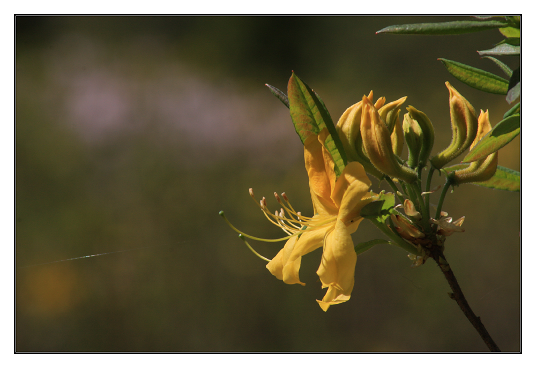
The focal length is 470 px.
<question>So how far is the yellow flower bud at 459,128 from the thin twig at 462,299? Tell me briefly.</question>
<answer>4.9 cm</answer>
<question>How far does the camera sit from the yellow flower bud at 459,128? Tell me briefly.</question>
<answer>Depth: 13.9 cm.</answer>
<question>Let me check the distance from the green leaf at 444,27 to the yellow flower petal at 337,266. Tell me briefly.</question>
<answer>Estimated: 7.0 cm.</answer>
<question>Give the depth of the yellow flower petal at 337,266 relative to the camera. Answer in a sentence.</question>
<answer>I'd say 12.9 cm.</answer>
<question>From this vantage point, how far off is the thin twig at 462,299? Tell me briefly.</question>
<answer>13.1 cm or so.</answer>
